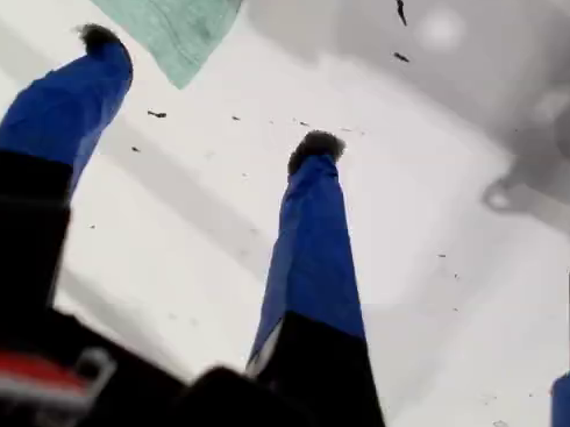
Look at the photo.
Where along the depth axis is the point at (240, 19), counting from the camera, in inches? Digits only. 8.5
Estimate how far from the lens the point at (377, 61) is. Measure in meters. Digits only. 0.204
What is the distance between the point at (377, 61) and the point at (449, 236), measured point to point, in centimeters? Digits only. 8.3
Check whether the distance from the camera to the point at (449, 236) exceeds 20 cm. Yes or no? yes
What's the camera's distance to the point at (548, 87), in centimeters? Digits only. 18.0
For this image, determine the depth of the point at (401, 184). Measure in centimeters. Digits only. 23.5
